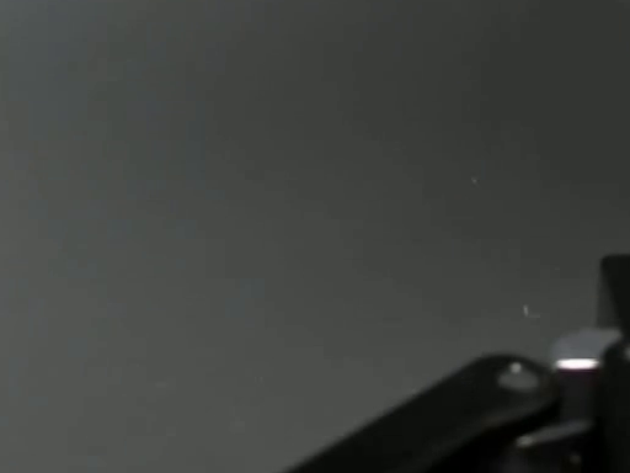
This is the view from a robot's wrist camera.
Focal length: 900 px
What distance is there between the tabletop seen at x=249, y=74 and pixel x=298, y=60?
15 mm
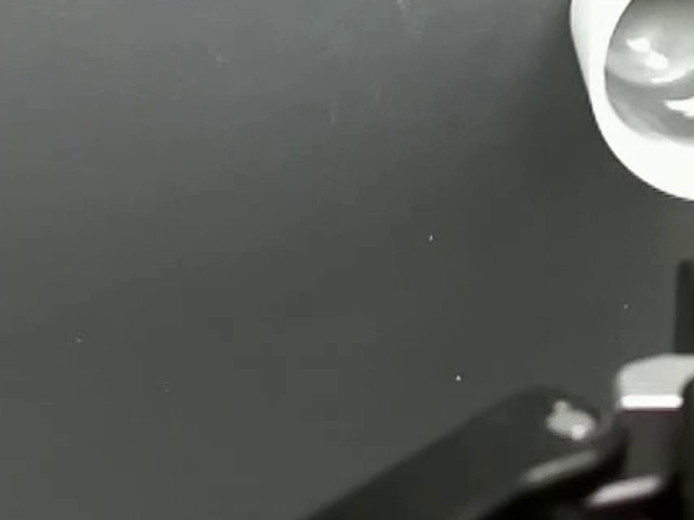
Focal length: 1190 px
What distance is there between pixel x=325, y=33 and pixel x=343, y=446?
193 mm
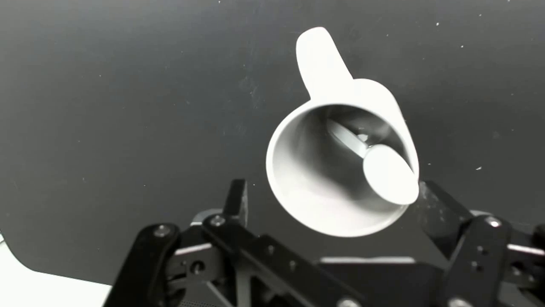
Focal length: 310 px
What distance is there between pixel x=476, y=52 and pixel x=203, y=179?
300 mm
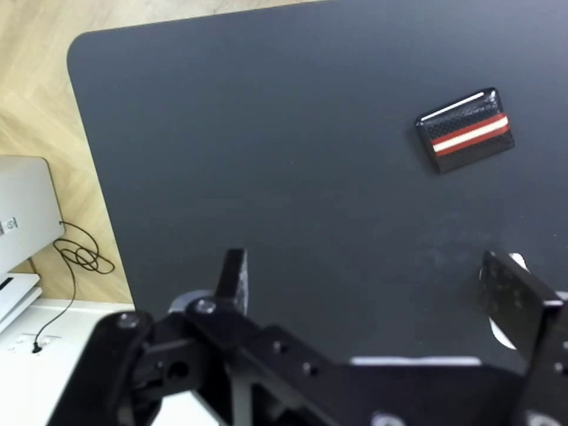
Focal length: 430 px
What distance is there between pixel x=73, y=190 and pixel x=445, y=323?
1503 mm
